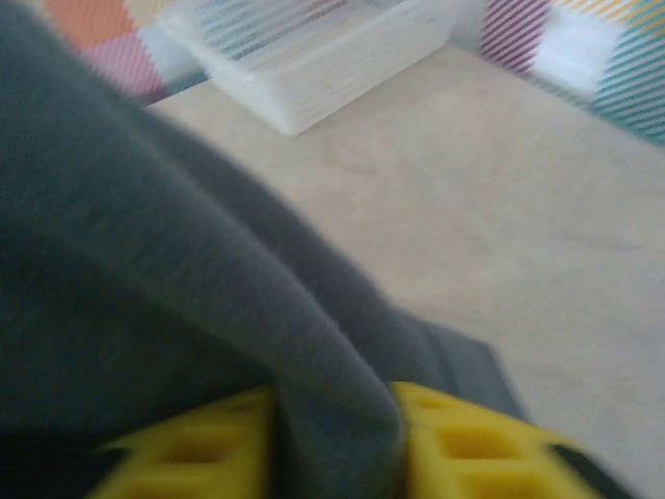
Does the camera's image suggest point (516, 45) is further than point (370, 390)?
Yes

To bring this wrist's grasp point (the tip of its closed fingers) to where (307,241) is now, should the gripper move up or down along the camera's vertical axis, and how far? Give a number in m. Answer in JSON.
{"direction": "up", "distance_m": 0.037}

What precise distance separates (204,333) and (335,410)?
2.9 cm

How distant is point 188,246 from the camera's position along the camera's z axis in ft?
0.228

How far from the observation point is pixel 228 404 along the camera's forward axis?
7.9cm

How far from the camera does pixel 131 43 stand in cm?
56.7

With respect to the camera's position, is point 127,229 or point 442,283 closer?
point 127,229

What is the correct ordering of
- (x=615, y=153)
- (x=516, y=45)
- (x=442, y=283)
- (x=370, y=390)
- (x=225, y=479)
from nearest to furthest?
(x=225, y=479) → (x=370, y=390) → (x=442, y=283) → (x=615, y=153) → (x=516, y=45)

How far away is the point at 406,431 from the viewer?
6.9cm

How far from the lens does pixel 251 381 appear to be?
87mm

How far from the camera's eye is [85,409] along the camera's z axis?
74 mm

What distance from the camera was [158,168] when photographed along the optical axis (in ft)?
0.231

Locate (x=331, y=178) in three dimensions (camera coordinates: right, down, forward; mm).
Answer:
(5, -77, 433)

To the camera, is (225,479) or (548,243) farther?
(548,243)

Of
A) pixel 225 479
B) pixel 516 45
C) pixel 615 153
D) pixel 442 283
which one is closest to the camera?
pixel 225 479

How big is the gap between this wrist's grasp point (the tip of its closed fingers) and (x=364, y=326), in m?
0.025

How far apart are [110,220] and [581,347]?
32.3 centimetres

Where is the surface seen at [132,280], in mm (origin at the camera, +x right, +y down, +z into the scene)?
(-33, 5, 68)

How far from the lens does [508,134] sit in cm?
43.6

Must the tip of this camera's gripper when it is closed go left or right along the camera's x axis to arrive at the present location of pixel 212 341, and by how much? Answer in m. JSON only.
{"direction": "left", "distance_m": 0.024}

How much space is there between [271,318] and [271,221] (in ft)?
0.110

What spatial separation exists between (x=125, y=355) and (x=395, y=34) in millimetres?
474

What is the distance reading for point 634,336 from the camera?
0.956 feet

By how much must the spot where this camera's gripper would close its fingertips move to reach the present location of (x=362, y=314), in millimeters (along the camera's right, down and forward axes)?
(8, -18, 19)

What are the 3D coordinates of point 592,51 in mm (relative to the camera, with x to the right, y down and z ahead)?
(282, -212, 430)

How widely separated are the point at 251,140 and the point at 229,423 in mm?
456

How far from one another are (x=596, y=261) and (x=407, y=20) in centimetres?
31.6
